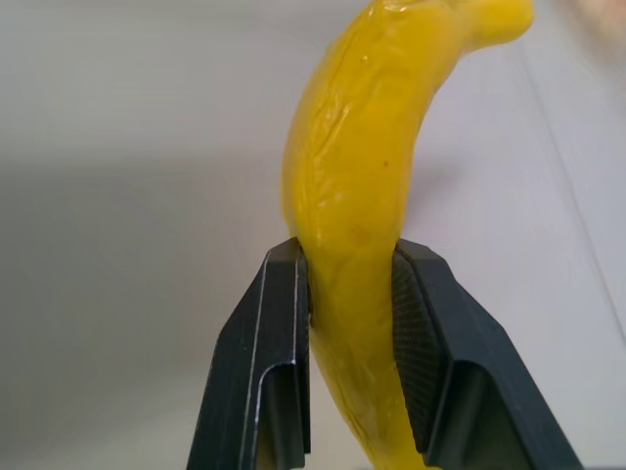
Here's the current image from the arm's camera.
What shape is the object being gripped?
Long and curved

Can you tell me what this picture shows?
A dark two-fingered gripper is holding a shiny yellow banana, which may be a toy, above a pale surface.

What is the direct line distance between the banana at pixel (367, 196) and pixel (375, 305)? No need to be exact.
0.02 meters

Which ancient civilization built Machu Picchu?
The Inca

